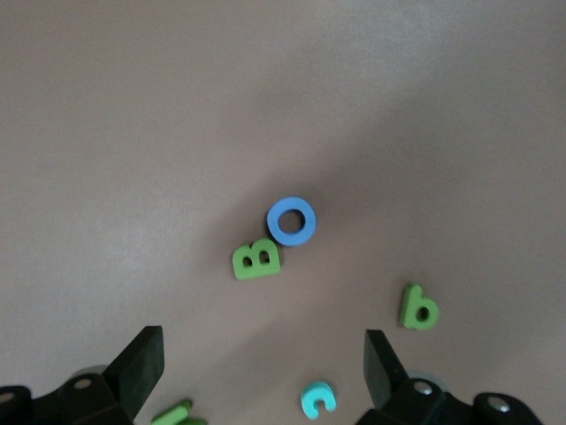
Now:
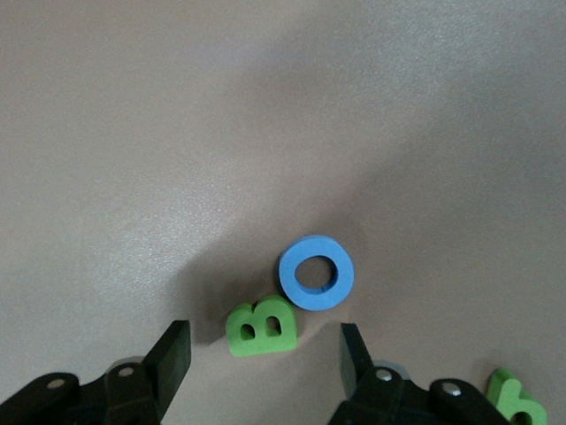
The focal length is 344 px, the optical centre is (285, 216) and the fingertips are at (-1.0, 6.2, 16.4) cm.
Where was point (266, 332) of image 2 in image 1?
[260, 261]
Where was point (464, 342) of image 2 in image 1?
[387, 265]
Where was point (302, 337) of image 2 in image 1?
[283, 266]
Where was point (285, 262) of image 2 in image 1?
[271, 214]
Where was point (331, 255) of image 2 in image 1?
[301, 209]
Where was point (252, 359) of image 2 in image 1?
[251, 281]
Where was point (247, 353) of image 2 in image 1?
[247, 277]
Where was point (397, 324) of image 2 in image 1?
[344, 254]
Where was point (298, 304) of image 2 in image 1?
[280, 241]
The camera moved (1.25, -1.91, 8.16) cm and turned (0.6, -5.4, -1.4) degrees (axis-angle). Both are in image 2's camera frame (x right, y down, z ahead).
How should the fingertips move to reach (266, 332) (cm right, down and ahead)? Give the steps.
In image 1: (260, 261)
Lens distortion: small
Corrected for the turn = (260, 261) rotated by (-0.6, 5.4, 1.4) degrees = (291, 264)
Shift in y = 264 − 332 = -68 px
Pixels from centre = 264 − 216 = 48 px
Depth = (focal length × move down − pixels from centre × move ahead) / shift = (344 × (-1.91) − 48 × 8.16) / (-68) = (-657.04 − 391.68) / (-68) = -1048.72 / (-68) = 15.4 cm
Right of the camera = (x − centre x) × depth / focal length = (266 − 285) × 15.4 / 344 = -0.9 cm
Down from the camera = (y − centre y) × depth / focal length = (332 − 216) × 15.4 / 344 = 5.2 cm
From the fingertips = (right, down, depth) − fingertips = (-0.9, 5.2, 15.4) − (-1.0, 6.2, 16.4) = (0.1, -1.0, -1.0) cm
Between the fingers? maybe
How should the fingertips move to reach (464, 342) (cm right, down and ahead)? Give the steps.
In image 1: (387, 265)
Lens distortion: small
Corrected for the turn = (387, 265) rotated by (-0.6, 5.4, 1.4) degrees = (422, 273)
Shift in y = 273 − 342 = -69 px
Pixels from centre = 273 − 216 = 57 px
Depth = (focal length × move down − pixels from centre × move ahead) / shift = (344 × (-1.91) − 57 × 8.16) / (-69) = (-657.04 − 465.12) / (-69) = -1122.16 / (-69) = 16.3 cm
Right of the camera = (x − centre x) × depth / focal length = (464 − 285) × 16.3 / 344 = 8.5 cm
Down from the camera = (y − centre y) × depth / focal length = (342 − 216) × 16.3 / 344 = 6.0 cm
From the fingertips = (right, down, depth) − fingertips = (8.5, 6.0, 16.3) − (-1.0, 6.2, 16.4) = (9.5, -0.2, -0.1) cm
Between the fingers? no
